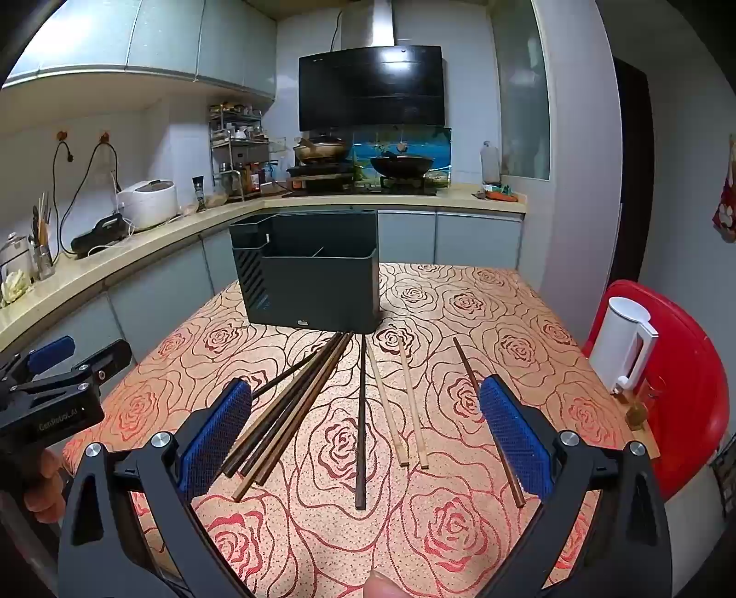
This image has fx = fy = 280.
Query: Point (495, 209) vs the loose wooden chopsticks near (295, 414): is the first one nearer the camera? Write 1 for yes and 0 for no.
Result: 0
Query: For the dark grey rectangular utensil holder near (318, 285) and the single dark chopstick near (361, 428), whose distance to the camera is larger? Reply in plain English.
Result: Looks like the dark grey rectangular utensil holder.
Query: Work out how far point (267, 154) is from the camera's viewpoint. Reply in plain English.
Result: It's about 160.6 cm away.
